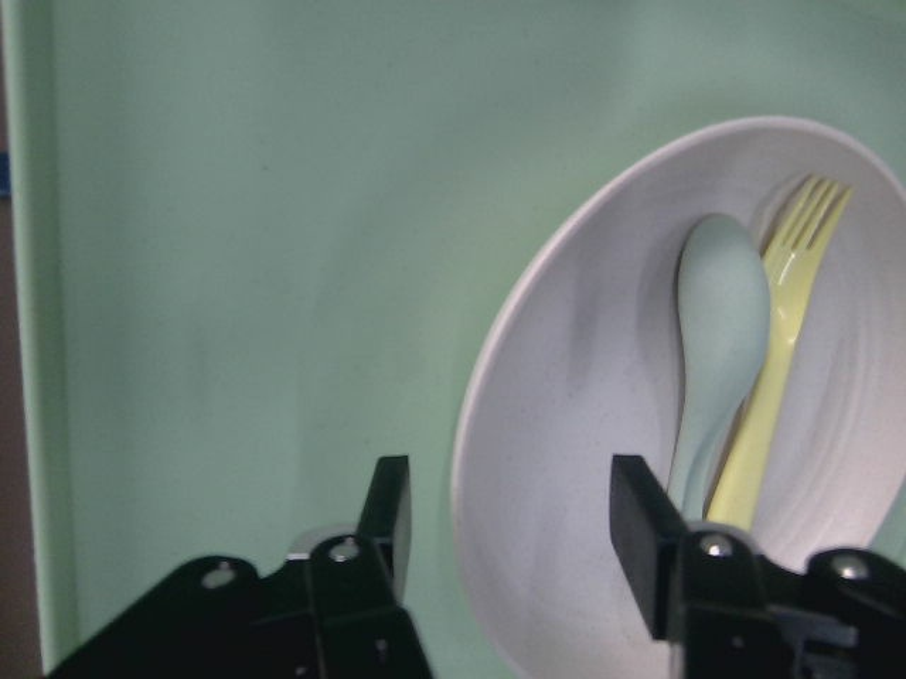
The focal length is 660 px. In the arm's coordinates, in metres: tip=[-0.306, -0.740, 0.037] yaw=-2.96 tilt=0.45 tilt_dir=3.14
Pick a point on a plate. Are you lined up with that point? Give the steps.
Plate: pixel (576, 378)
Going straight down, the gripper lands at: (469, 456)
Gap right in the picture ≈ 0.038 m
Gap up in the picture ≈ 0.015 m
Picture right, in the arm's axes = (cos(yaw), sin(yaw)) = (cos(-2.96), sin(-2.96)) = (-0.984, -0.181)
Picture up, in the arm's axes = (-sin(yaw), cos(yaw)) = (0.181, -0.984)
Move = gap right × picture right + gap up × picture up = 0.038 × (-0.984, -0.181) + 0.015 × (0.181, -0.984) = (-0.035, -0.022) m
Goal = tip + move = (-0.306, -0.740) + (-0.035, -0.022) = (-0.341, -0.762) m
Length of the move = √((-0.035)² + (-0.022)²) = 0.041 m
Lined up (within 0.02 m)? 0.041 ≥ 0.02, so no
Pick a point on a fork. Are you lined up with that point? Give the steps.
Fork: pixel (797, 246)
Going straight down, the gripper lands at: (469, 456)
Gap right in the picture ≈ 0.119 m
Gap up in the picture ≈ 0.048 m
Picture right, in the arm's axes = (cos(yaw), sin(yaw)) = (cos(-2.96), sin(-2.96)) = (-0.984, -0.181)
Picture up, in the arm's axes = (-sin(yaw), cos(yaw)) = (0.181, -0.984)
Move = gap right × picture right + gap up × picture up = 0.119 × (-0.984, -0.181) + 0.048 × (0.181, -0.984) = (-0.108, -0.069) m
Goal = tip + move = (-0.306, -0.740) + (-0.108, -0.069) = (-0.414, -0.809) m
Length of the move = √((-0.108)² + (-0.069)²) = 0.128 m
Lined up (within 0.02 m)? 0.128 ≥ 0.02, so no
